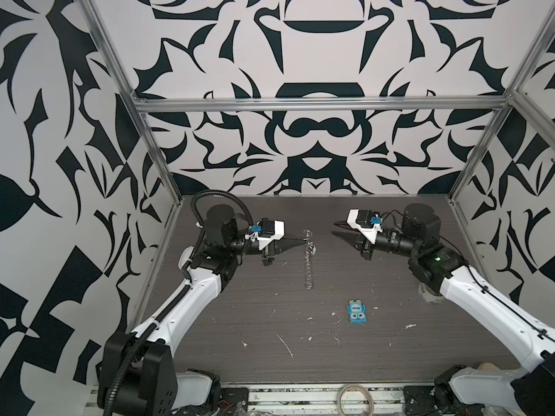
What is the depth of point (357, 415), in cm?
74.3
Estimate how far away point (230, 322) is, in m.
0.89
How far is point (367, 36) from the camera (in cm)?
81.3
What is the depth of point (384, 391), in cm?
78.3
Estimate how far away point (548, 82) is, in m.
0.81
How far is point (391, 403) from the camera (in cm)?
76.8
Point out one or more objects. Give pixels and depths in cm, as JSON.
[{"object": "blue owl eraser", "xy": [357, 311], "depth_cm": 89.9}, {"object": "clear tape roll", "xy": [370, 395], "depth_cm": 75.8}]
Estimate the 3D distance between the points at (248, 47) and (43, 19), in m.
0.46
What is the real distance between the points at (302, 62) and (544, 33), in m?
0.66
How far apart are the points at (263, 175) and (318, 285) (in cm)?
50.1
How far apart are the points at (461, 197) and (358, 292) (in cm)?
65.9
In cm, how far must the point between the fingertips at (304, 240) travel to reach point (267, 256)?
10.3
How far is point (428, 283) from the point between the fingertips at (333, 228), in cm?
24.0
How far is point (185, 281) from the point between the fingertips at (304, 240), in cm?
27.4
